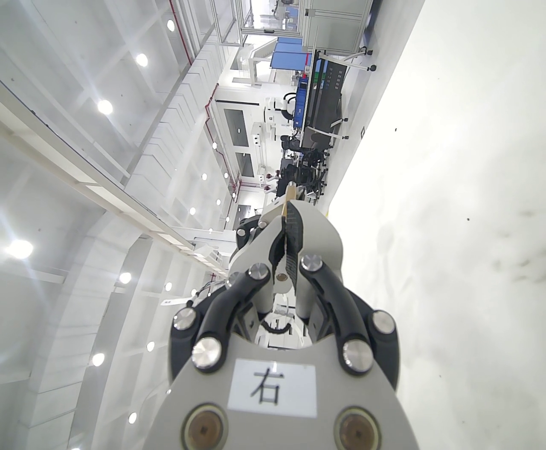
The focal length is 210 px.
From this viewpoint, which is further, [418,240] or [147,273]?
[147,273]

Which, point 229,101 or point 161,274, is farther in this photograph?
point 229,101

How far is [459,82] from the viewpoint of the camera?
17.2 cm

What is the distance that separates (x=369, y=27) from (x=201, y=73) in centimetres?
363.0

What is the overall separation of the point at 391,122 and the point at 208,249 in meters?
5.342

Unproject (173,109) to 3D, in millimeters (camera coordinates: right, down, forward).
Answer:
(-2001, -2115, 4027)

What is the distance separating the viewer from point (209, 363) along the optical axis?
0.053 meters

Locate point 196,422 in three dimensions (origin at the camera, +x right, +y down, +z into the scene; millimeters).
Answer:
(-18, 48, 43)

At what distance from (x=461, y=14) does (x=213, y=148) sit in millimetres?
6567

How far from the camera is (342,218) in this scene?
1.712 feet

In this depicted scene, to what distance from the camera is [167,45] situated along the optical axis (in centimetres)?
419.4

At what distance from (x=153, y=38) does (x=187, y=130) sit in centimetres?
184.2

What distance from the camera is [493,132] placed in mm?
137

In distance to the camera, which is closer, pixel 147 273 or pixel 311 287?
pixel 311 287

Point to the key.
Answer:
(290,190)

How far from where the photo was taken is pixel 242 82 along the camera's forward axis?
219.69 inches

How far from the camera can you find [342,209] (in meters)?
0.529

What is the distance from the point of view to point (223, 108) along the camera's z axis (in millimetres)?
5960
